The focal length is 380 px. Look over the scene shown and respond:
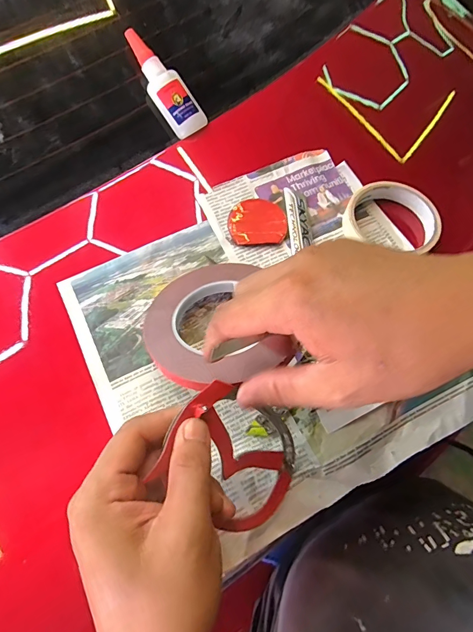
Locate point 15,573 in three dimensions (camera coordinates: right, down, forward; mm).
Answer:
(-159, 185, 276)

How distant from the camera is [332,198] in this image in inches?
15.54

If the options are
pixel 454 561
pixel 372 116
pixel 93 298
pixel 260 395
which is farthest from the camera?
pixel 372 116

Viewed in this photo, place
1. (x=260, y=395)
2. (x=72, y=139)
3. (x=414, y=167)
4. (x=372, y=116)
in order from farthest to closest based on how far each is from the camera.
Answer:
(x=372, y=116)
(x=414, y=167)
(x=72, y=139)
(x=260, y=395)

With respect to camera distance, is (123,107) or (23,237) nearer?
(23,237)

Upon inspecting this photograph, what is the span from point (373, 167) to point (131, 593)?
1865 millimetres

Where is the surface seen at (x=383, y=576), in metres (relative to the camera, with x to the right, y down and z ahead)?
(0.112, 0.199, 0.293)

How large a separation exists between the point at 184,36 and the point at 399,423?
458mm

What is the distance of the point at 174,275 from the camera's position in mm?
359

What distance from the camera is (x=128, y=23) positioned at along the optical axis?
0.419 metres

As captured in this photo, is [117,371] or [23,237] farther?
[23,237]

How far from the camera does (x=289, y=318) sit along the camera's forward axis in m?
0.190

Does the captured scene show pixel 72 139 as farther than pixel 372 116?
No

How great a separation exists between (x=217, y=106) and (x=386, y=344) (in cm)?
36.6

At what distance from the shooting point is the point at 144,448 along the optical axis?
219mm

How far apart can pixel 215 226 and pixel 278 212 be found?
6.5cm

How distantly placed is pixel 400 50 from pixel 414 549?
4.778 ft

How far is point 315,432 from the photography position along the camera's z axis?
0.300 metres

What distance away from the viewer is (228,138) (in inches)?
90.47

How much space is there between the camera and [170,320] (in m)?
0.309

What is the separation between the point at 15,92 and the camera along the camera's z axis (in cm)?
38.7

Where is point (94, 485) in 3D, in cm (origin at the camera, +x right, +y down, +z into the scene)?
(-7.3, 8.7, 19.7)

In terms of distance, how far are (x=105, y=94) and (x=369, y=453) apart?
43.5 cm
